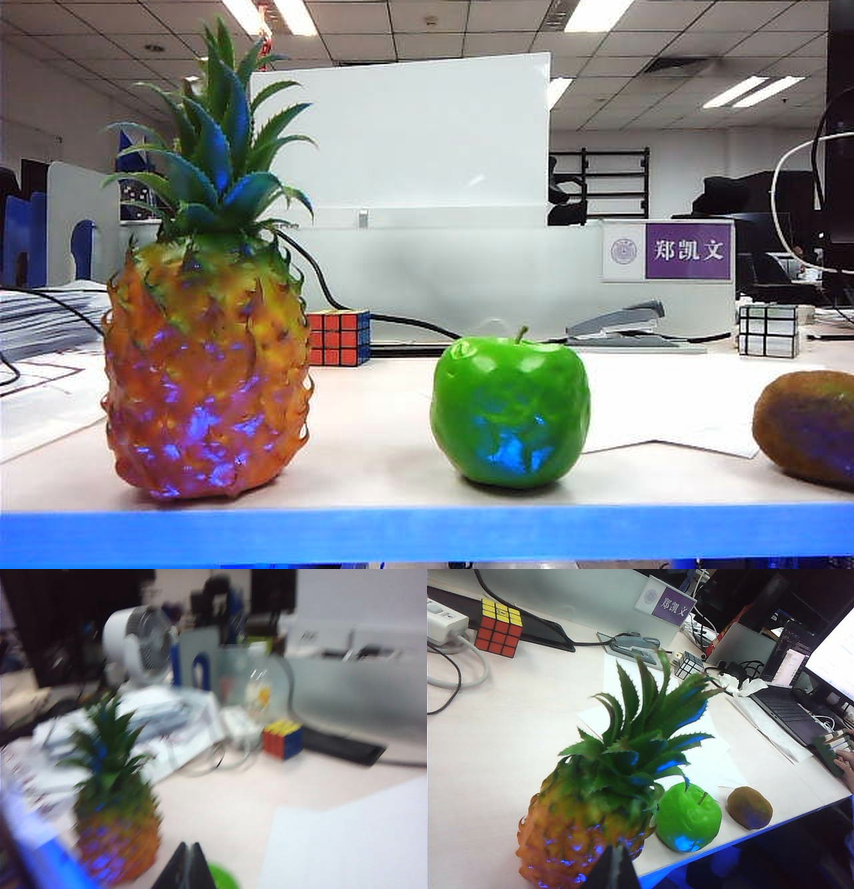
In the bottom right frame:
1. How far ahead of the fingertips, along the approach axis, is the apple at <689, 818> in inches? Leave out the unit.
7.1
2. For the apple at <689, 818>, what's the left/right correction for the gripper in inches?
right 2.2
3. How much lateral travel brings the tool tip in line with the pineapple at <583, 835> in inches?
left 1.4
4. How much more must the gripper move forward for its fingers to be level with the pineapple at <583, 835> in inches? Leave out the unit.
3.3
